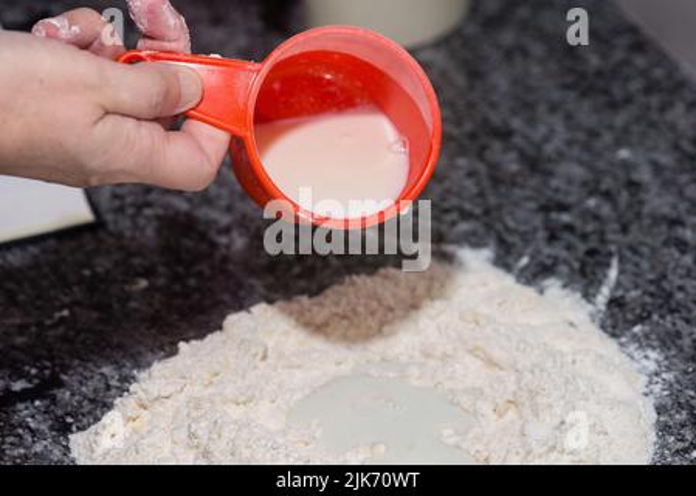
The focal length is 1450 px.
excess range of point column 467, row 87 relative to point column 318, row 361 (mm)	197
the red measuring cup observed depth (mm)	641
farther target (the measuring cup handle, point column 687, row 19)	point column 687, row 19
point column 498, row 354 distance to camera (mm)	650
the red measuring cup located at column 309, row 95 to the measuring cup handle located at column 216, row 87 dist (mm)	63
